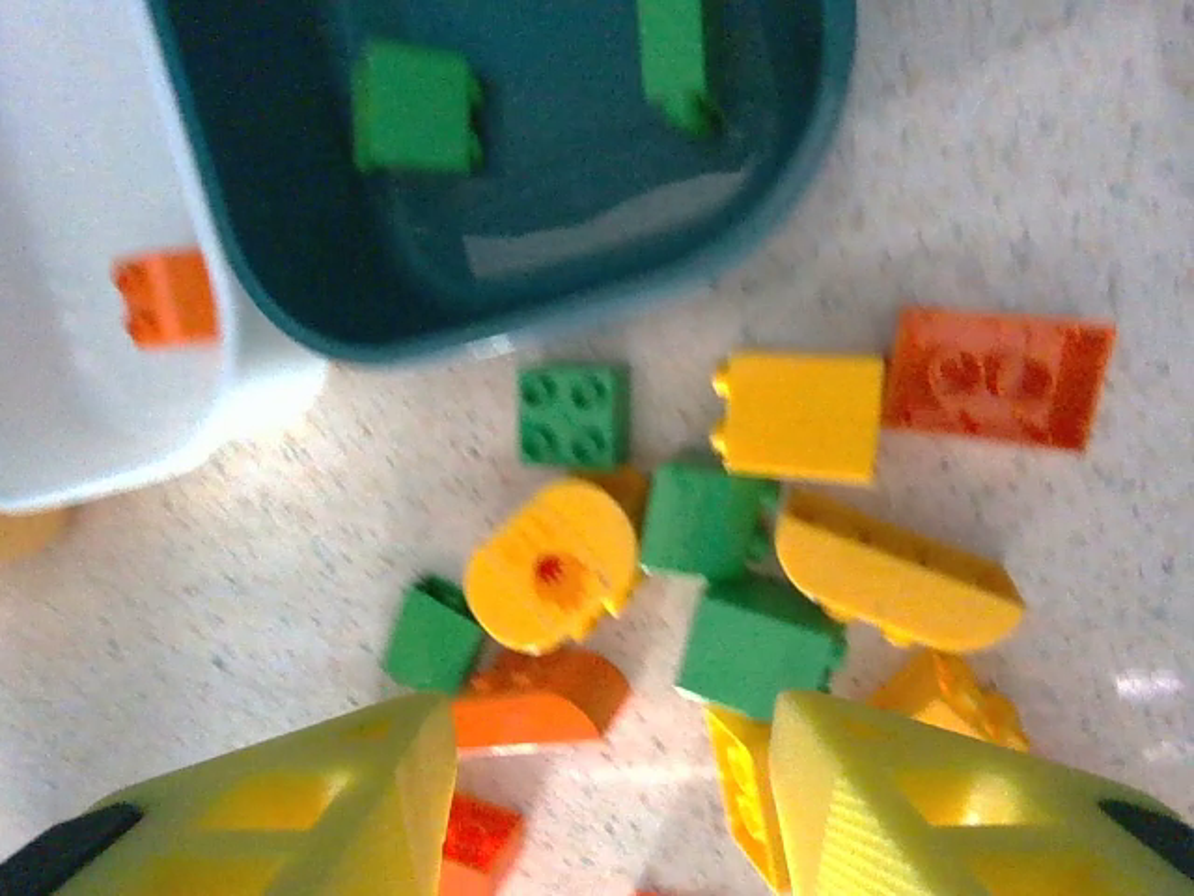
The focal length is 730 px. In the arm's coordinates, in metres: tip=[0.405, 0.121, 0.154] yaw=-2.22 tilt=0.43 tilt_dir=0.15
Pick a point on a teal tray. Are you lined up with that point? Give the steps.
Teal tray: pixel (594, 210)
Spot straight below the gripper: (744, 510)
Gap right in the image ≈ -0.049 m
Gap up in the image ≈ 0.087 m
Image right, in the arm's axes = (cos(yaw), sin(yaw)) = (cos(-2.22), sin(-2.22)) = (-0.605, -0.797)
Image up, in the arm's axes = (-sin(yaw), cos(yaw)) = (0.797, -0.605)
Move = gap right * image right + gap up * image up = -0.049 * (-0.605, -0.797) + 0.087 * (0.797, -0.605) = (0.099, -0.014) m
Goal = tip + move = (0.405, 0.121) + (0.099, -0.014) = (0.504, 0.107) m
Length of the move = sqrt(0.099^2 + (-0.014)^2) = 0.100 m
Lined up (within 0.02 m)? 0.100 >= 0.02, so no
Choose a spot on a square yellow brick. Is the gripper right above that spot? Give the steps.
Square yellow brick: pixel (803, 411)
Spot straight below the gripper: (744, 510)
Gap right in the image ≈ 0.017 m
Gap up in the image ≈ 0.029 m
Image right, in the arm's axes = (cos(yaw), sin(yaw)) = (cos(-2.22), sin(-2.22)) = (-0.605, -0.797)
Image up, in the arm's axes = (-sin(yaw), cos(yaw)) = (0.797, -0.605)
Move = gap right * image right + gap up * image up = 0.017 * (-0.605, -0.797) + 0.029 * (0.797, -0.605) = (0.013, -0.031) m
Goal = tip + move = (0.405, 0.121) + (0.013, -0.031) = (0.418, 0.090) m
Length of the move = sqrt(0.013^2 + (-0.031)^2) = 0.034 m
Lined up (within 0.02 m)? 0.034 >= 0.02, so no
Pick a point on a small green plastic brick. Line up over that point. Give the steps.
Small green plastic brick: pixel (573, 406)
Spot straight below the gripper: (744, 510)
Gap right in the image ≈ -0.050 m
Gap up in the image ≈ 0.028 m
Image right, in the arm's axes = (cos(yaw), sin(yaw)) = (cos(-2.22), sin(-2.22)) = (-0.605, -0.797)
Image up, in the arm's axes = (-sin(yaw), cos(yaw)) = (0.797, -0.605)
Move = gap right * image right + gap up * image up = -0.050 * (-0.605, -0.797) + 0.028 * (0.797, -0.605) = (0.053, 0.023) m
Goal = tip + move = (0.405, 0.121) + (0.053, 0.023) = (0.458, 0.144) m
Length of the move = sqrt(0.053^2 + 0.023^2) = 0.058 m
Lined up before moving (within 0.02 m)? 0.058 >= 0.02, so no
